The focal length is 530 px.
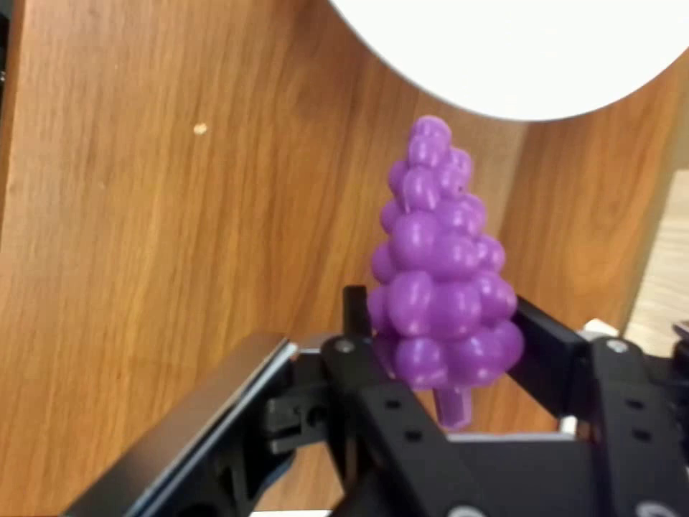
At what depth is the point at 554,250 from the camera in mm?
309

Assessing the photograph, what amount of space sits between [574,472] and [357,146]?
196 mm

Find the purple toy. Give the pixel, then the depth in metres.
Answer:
(437, 248), 0.144 metres

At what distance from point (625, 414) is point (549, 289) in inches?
9.20

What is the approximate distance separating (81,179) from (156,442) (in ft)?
0.543

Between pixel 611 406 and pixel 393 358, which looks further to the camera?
pixel 393 358

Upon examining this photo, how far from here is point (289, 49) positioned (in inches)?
9.36

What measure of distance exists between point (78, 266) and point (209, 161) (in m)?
0.073

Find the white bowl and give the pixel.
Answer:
(530, 57)

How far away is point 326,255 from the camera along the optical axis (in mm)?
266

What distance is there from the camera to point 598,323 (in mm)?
325

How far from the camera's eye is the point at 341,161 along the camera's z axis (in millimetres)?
257

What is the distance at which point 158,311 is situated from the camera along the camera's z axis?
245mm

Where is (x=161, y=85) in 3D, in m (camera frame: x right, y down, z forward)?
(-0.078, -0.074, 0.225)

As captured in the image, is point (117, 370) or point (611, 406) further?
point (117, 370)

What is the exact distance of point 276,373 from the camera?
0.113 metres

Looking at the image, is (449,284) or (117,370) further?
(117,370)

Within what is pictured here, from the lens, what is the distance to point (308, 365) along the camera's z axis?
0.412 feet

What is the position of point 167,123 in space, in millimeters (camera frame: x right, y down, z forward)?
(-77, -58, 229)
